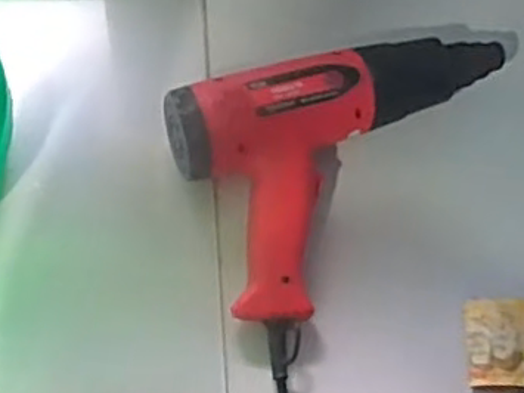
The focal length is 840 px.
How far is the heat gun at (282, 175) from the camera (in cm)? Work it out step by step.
Endpoints: (499, 43), (237, 318)
True span: about 28.2 cm
Apparent span = sqrt((499 - 237)^2 + (318 - 43)^2) = 380 px
Distance = focal length * true span / apparent span = 840 * 28.2 / 380 = 62.3 cm
